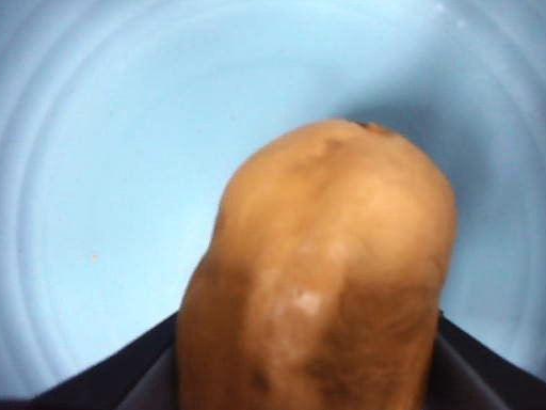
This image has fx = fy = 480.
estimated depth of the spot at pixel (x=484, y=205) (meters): 0.130
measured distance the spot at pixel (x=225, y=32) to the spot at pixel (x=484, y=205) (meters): 0.088
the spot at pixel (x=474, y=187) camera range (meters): 0.130
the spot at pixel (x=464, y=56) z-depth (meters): 0.125
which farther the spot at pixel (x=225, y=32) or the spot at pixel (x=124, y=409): spot at pixel (x=225, y=32)
